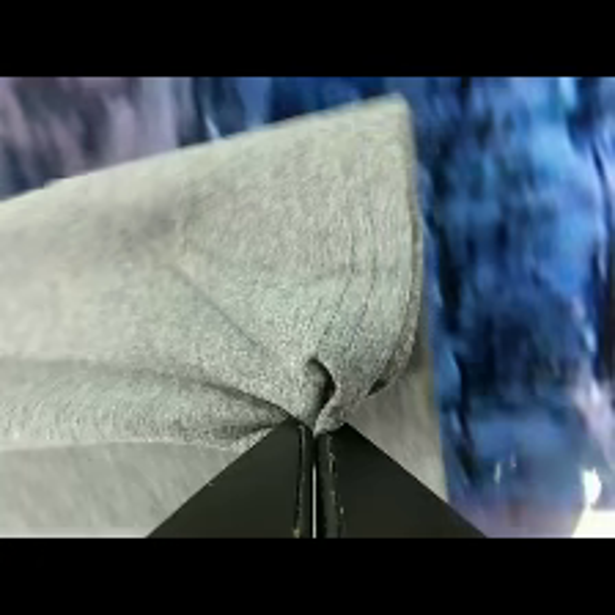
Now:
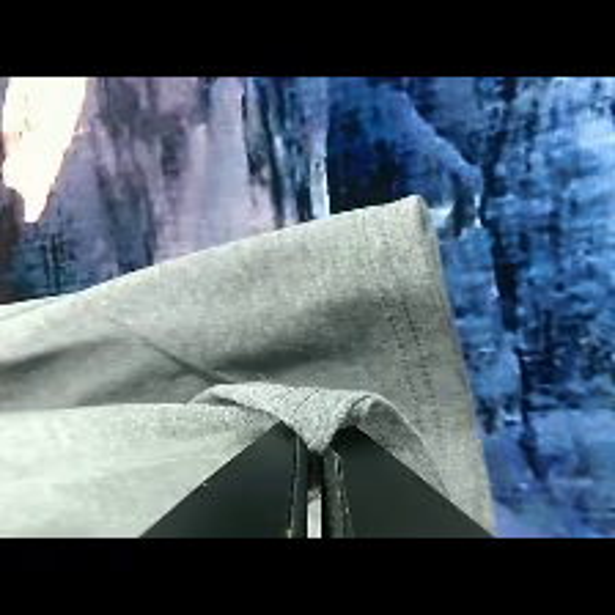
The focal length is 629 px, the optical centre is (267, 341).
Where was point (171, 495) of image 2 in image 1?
[109, 526]
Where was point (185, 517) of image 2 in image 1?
on the gripper
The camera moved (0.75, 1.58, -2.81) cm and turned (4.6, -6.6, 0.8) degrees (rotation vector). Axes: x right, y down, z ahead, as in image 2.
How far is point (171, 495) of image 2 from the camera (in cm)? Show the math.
Match in image 1: (109, 526)
Lens distortion: small
With the camera's turn undone = (109, 526) rotated by (-4.6, 6.6, -0.8) degrees = (184, 579)
Shift in y = 579 − 495 = 84 px
Pixels from centre = 579 − 341 = 238 px
Depth = (focal length × move down − pixels from centre × move ahead) ÷ shift = (629 × 1.58 − 238 × (-2.81)) ÷ 84 = (993.82 − (-668.78)) ÷ 84 = 1662.6 ÷ 84 = 19.8 cm
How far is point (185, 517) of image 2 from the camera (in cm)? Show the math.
Match in image 1: it moves with the camera, so can't triangulate
Estimated depth ≈ 10.8 cm
